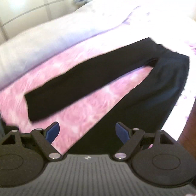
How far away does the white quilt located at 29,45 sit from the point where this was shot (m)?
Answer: about 0.572 m
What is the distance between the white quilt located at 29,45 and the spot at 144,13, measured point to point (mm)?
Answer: about 1052 mm
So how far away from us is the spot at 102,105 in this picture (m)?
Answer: about 0.448 m
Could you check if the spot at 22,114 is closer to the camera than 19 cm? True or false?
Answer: false
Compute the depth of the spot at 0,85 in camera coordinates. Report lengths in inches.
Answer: about 19.1 in
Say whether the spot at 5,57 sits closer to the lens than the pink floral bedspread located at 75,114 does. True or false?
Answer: false
